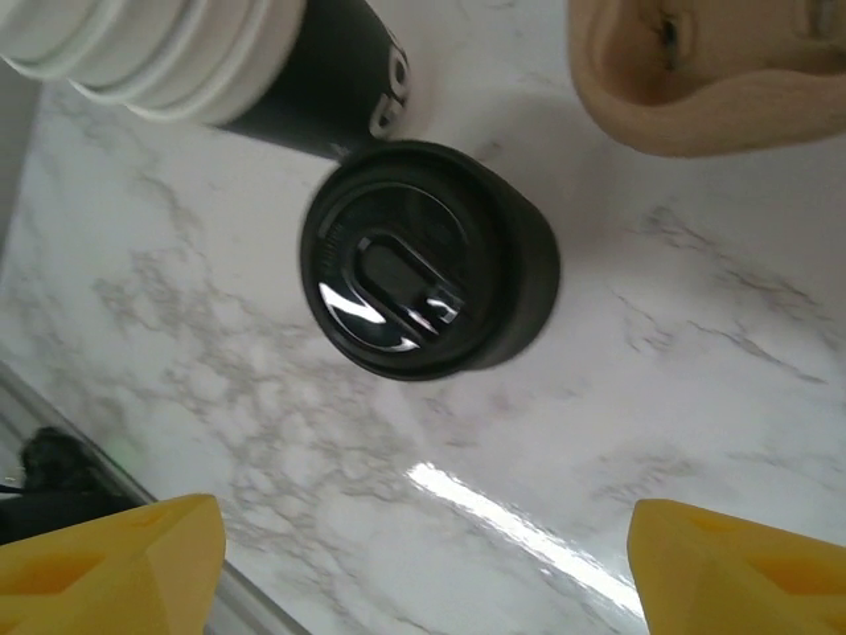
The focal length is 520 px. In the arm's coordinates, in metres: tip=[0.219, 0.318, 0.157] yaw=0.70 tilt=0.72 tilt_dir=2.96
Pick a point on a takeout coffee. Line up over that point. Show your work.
Takeout coffee: pixel (424, 262)
Spot straight below the gripper: (597, 440)
Error right in the image ≈ -0.037 m
Error up in the image ≈ 0.064 m
Image right, in the arm's axes = (cos(yaw), sin(yaw)) = (cos(0.70), sin(0.70)) = (0.765, 0.644)
Image up, in the arm's axes = (-sin(yaw), cos(yaw)) = (-0.644, 0.765)
Move = error right · image right + error up · image up = -0.037 · (0.765, 0.644) + 0.064 · (-0.644, 0.765) = (-0.070, 0.025) m
Goal = tip + move = (0.219, 0.318) + (-0.070, 0.025) = (0.149, 0.343) m
Distance to move = √((-0.070)² + 0.025²) = 0.074 m
Lined up to begin with (within 0.02 m)? 0.074 ≥ 0.02, so no
